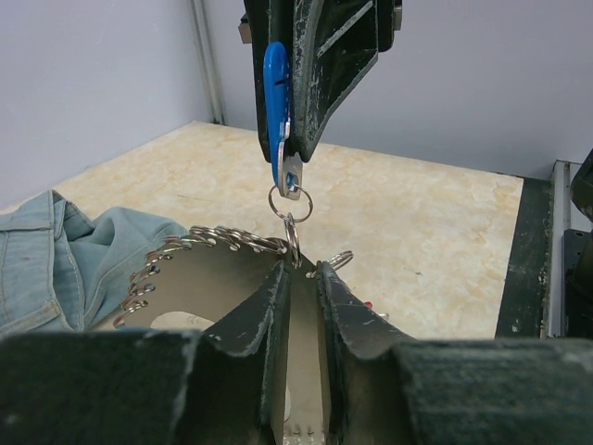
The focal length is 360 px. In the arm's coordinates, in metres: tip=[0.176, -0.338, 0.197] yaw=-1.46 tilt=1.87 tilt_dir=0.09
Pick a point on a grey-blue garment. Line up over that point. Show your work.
Grey-blue garment: pixel (67, 263)
Where the gripper would land: (303, 269)
Gap right in the image ≈ -0.259 m
Gap up in the image ≈ 0.177 m
Image right, in the arm's axes = (cos(yaw), sin(yaw)) = (cos(-1.46), sin(-1.46)) = (0.111, -0.994)
Image up, in the arm's axes = (-sin(yaw), cos(yaw)) = (0.994, 0.111)
Move = gap right × image right + gap up × image up = -0.259 × (0.111, -0.994) + 0.177 × (0.994, 0.111) = (0.147, 0.277) m
Goal = tip + move = (0.176, -0.338) + (0.147, 0.277) = (0.323, -0.061) m
Distance to move = √(0.147² + 0.277²) = 0.314 m
Lined up already (within 0.02 m)? 0.314 ≥ 0.02, so no
